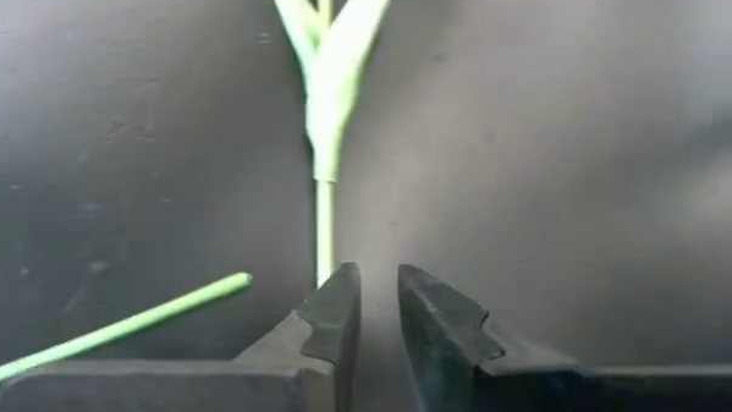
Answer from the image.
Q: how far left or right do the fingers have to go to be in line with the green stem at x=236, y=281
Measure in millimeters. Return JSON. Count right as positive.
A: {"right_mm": -48}
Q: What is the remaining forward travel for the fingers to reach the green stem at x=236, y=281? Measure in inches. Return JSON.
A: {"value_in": 0.9}
